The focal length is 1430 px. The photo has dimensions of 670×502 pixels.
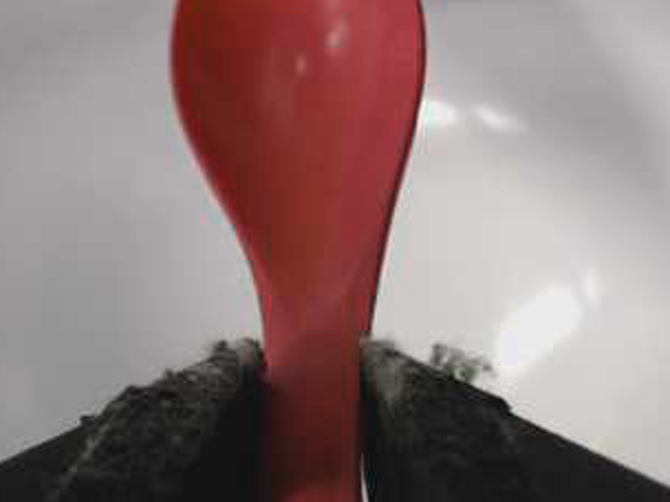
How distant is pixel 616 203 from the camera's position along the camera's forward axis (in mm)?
237

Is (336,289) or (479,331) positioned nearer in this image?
(336,289)

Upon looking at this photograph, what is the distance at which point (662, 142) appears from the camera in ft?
0.728

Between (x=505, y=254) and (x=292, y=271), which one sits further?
(x=505, y=254)

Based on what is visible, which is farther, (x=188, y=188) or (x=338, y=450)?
(x=188, y=188)

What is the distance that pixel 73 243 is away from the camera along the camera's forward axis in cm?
25.1

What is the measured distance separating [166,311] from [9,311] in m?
0.030

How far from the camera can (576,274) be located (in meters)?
0.245

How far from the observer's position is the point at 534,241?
249 mm

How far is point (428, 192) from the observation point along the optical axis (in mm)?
255

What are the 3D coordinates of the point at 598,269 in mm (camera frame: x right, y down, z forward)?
(45, 3, 242)

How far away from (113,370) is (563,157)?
0.088 meters

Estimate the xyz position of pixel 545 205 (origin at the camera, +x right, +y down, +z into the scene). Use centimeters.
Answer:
(3.6, -0.8, 24.7)

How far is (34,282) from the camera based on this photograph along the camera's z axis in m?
0.247

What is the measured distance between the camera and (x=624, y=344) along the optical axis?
0.239 metres

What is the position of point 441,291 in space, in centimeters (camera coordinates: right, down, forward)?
(1.9, 0.7, 25.5)

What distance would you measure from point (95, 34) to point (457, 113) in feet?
0.208

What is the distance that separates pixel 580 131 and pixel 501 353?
4.2cm

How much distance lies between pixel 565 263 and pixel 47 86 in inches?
3.62

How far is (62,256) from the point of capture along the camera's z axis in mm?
251
